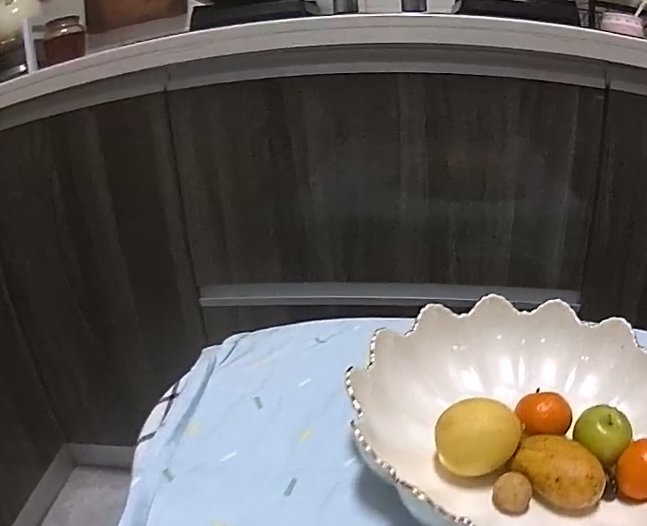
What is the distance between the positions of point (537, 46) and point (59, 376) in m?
0.966

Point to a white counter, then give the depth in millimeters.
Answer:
(360, 43), 653 millimeters

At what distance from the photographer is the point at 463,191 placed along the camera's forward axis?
2.394 ft

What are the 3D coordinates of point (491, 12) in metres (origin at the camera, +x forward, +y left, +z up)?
(0.798, -0.256, 0.422)

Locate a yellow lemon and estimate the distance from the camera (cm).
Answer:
(477, 437), 34.4 cm

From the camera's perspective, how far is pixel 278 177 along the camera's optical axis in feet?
2.486

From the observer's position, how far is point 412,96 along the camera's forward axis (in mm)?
691

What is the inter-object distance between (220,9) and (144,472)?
779 millimetres

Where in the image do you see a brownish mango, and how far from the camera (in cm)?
[557,473], 32.0 cm

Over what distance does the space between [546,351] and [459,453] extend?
0.170 meters

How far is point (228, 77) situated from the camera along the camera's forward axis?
711 mm

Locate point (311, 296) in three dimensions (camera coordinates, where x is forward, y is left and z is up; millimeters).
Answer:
(815, 17, -50)

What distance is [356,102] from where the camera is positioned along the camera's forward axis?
0.703 metres

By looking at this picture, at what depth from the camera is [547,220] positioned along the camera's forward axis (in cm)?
72.5

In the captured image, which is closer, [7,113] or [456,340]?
[456,340]

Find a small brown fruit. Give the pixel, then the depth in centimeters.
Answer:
[510,491], 32.5 centimeters

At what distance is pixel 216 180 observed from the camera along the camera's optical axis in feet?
2.527

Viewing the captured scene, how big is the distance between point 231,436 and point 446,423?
17.8 cm

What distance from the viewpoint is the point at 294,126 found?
0.728 meters

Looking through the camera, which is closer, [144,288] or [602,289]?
[602,289]

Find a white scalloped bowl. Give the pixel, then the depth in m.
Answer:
(547, 362), 0.461 m

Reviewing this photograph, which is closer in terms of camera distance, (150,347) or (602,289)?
(602,289)

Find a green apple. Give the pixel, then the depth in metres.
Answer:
[602,432], 0.341 metres
